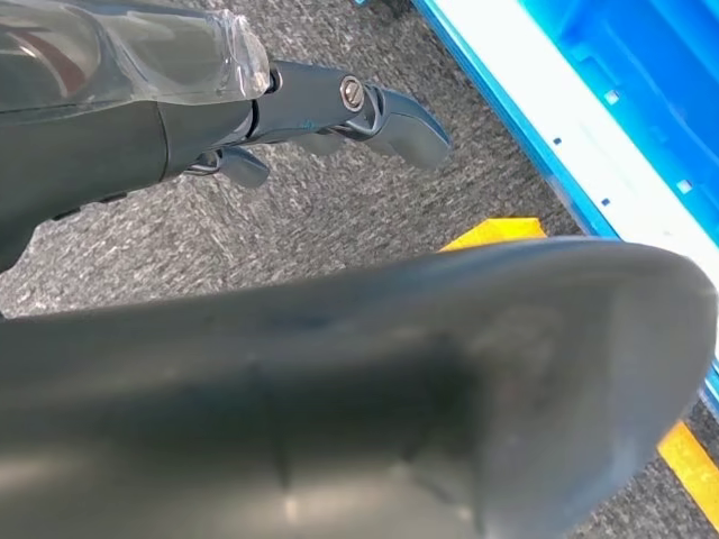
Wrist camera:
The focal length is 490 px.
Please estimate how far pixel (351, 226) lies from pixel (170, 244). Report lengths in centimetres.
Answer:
It's about 24.6 cm.
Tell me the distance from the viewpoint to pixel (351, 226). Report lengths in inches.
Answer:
Its depth is about 23.4 in.
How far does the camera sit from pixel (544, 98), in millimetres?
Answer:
Pixel (544, 98) sits about 329 mm away.
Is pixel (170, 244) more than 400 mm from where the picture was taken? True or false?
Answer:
true
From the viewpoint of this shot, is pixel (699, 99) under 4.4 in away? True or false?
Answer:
false
